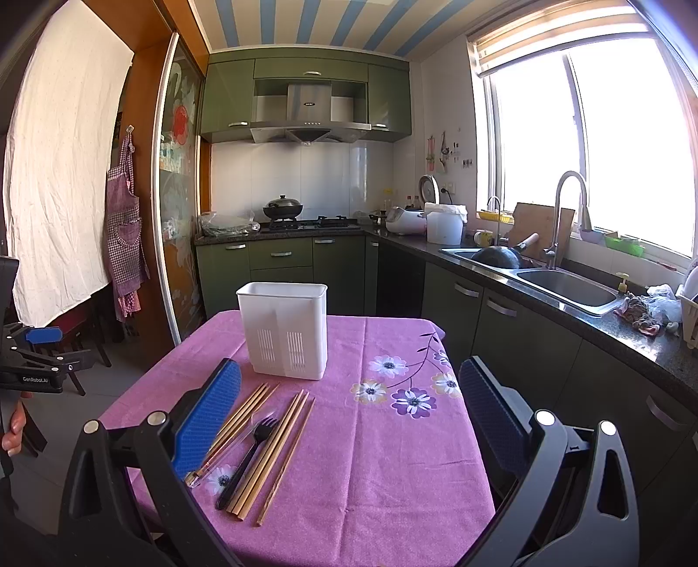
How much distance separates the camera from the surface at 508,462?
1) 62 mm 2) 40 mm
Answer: 1)
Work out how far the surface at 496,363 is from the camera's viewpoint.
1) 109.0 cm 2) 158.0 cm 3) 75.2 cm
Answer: 3)
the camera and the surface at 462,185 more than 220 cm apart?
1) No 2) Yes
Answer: 1)
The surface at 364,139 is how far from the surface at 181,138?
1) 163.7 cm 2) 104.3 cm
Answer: 1)
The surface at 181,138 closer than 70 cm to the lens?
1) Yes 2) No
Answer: 2)
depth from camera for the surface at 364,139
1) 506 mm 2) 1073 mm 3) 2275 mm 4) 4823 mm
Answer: 3)
